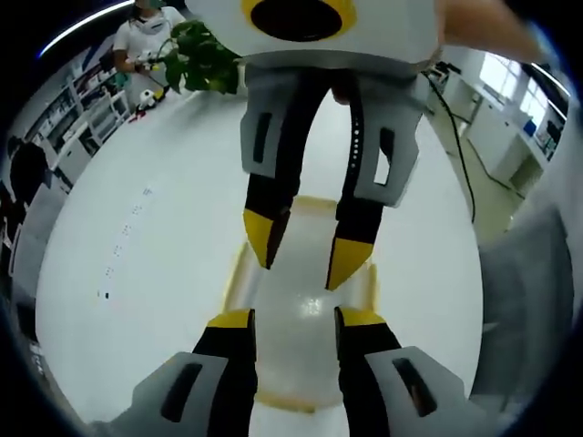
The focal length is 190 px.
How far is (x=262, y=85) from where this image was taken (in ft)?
0.257

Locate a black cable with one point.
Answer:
[457, 138]

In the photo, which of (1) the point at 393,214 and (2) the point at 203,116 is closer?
(1) the point at 393,214

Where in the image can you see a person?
(141, 36)

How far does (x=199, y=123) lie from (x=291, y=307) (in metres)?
0.459

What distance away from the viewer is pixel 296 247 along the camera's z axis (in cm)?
23.3

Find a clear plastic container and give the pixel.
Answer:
[305, 309]

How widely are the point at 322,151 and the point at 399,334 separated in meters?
0.302

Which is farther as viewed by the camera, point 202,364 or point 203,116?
point 203,116

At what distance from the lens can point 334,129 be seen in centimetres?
35.8

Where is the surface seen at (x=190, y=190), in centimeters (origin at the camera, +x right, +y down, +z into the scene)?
(-17.3, -4.7, 28.3)

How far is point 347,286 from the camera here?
0.206 m

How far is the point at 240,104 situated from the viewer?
0.437 m

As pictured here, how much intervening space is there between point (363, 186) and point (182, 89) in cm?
77.3

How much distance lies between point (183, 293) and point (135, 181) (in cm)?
29.4

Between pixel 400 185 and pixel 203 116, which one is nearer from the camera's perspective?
pixel 400 185

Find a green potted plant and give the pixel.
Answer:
(205, 55)

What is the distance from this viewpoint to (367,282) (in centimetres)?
20.6

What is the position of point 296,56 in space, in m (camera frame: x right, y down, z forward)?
(0.000, -0.071, 0.062)

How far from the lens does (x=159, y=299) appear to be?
192 mm

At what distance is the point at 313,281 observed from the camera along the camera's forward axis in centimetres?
21.0

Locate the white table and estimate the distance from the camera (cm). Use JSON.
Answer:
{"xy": [164, 273], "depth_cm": 21.1}
